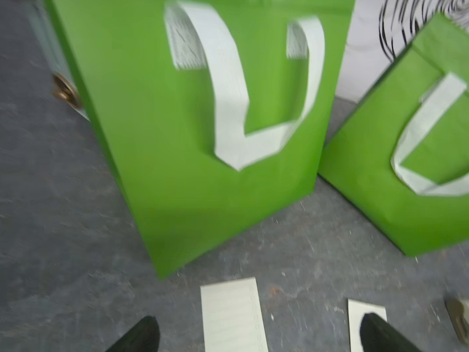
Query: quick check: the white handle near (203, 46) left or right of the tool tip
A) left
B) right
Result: A)
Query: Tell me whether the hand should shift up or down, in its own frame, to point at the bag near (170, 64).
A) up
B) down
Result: A)
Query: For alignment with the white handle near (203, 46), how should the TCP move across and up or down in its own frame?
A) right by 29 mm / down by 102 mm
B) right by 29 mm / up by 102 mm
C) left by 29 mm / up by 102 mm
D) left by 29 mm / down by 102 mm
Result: C)
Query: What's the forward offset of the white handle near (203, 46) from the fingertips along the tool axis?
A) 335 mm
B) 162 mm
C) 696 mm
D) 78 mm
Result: D)
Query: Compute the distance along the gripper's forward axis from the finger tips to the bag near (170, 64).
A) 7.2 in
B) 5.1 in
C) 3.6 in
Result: C)
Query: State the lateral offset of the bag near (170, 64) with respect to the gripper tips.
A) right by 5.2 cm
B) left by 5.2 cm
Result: B)
